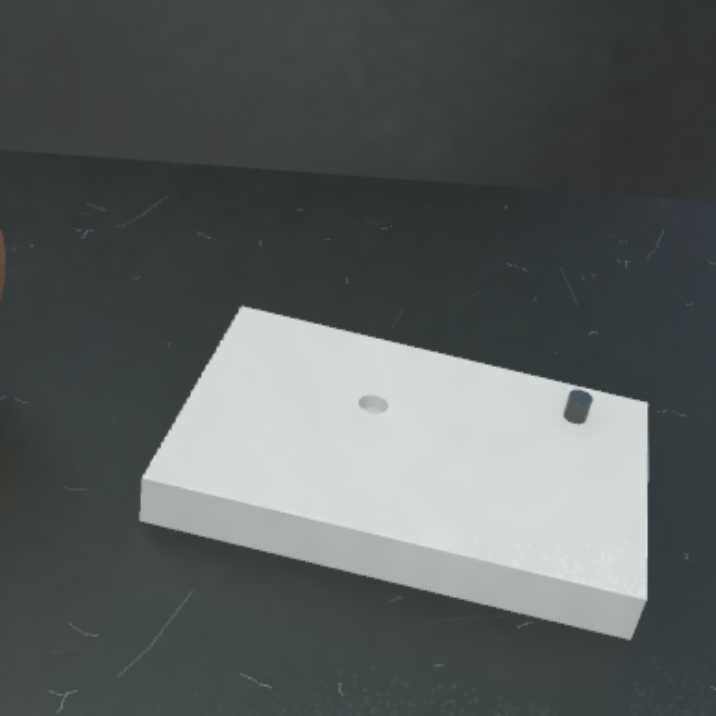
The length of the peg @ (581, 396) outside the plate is 0.007 meters.
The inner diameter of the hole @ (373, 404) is 0.008 meters.
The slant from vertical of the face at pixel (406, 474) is 90 degrees.
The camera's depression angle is 34 degrees.
